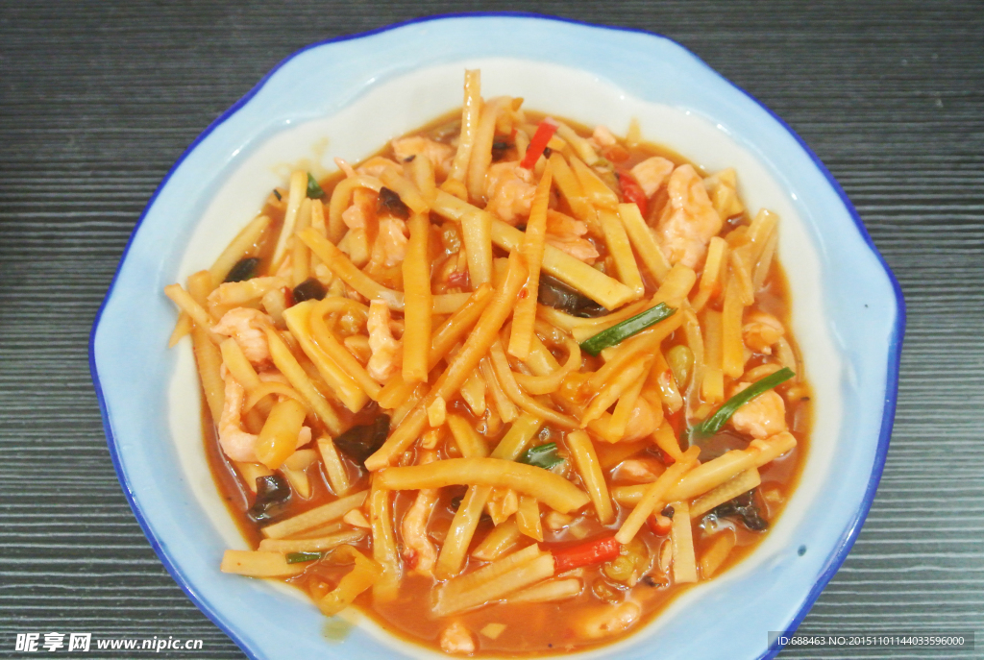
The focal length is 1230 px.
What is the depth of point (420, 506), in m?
0.39
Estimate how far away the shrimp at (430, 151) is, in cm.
44.8
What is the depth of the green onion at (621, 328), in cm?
43.3
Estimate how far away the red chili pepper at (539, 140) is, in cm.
46.9
